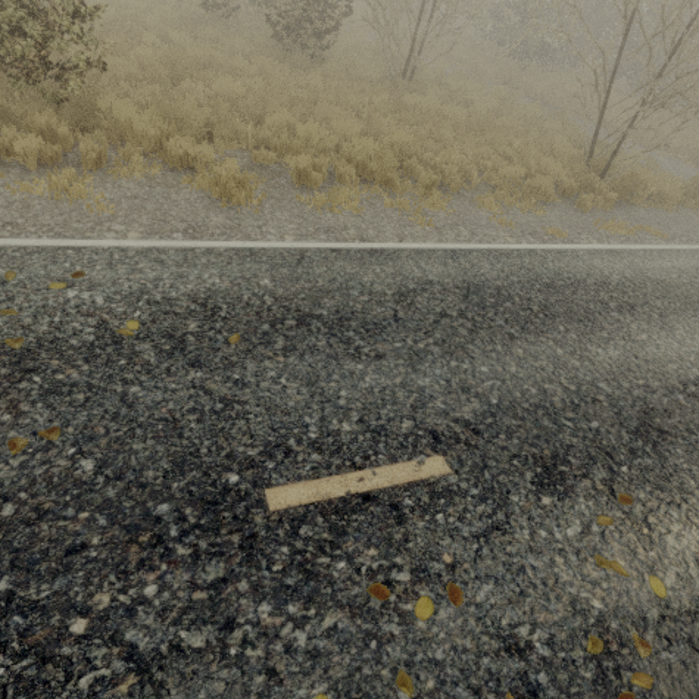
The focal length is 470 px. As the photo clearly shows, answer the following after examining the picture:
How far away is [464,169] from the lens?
1012 cm

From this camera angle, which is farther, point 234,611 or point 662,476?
point 662,476

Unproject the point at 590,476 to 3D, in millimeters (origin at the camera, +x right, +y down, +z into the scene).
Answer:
(2099, 1111, 4117)

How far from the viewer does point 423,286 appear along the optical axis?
6.02 meters

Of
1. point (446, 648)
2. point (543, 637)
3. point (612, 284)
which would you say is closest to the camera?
point (446, 648)

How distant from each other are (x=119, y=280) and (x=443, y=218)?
5573mm

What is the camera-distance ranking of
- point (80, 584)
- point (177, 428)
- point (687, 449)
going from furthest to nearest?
point (687, 449) → point (177, 428) → point (80, 584)

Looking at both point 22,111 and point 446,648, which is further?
point 22,111

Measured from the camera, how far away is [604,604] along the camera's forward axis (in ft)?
10.7

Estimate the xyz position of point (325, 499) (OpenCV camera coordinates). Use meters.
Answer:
(-0.17, 1.08, 3.34)

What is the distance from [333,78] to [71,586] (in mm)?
14417

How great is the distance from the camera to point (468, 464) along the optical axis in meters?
3.89

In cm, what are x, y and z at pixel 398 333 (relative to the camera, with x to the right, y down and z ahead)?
(52, -16, 509)

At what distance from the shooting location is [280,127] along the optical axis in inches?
372

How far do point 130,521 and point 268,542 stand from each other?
2.89 ft

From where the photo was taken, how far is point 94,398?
3.56m

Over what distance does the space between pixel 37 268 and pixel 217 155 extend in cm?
449

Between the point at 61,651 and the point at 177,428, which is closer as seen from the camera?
the point at 61,651

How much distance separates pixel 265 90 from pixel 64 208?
6.72 metres

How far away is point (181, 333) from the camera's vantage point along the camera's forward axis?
4.34m

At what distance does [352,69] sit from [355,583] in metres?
14.6

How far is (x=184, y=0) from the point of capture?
1657cm

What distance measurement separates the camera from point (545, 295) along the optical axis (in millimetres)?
6552
